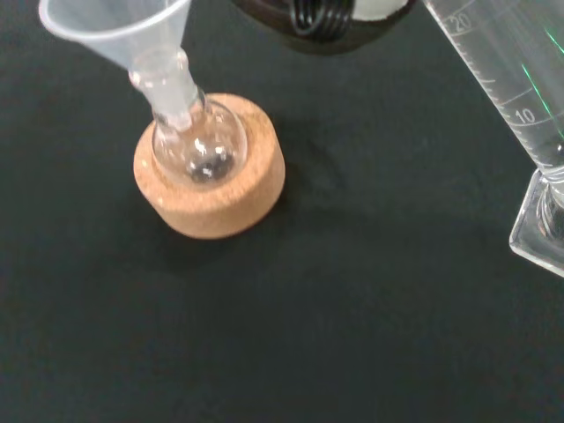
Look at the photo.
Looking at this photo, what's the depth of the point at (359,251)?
277 mm.

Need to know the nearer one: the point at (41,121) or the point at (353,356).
The point at (353,356).

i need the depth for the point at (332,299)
268 mm.

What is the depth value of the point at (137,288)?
289 mm.

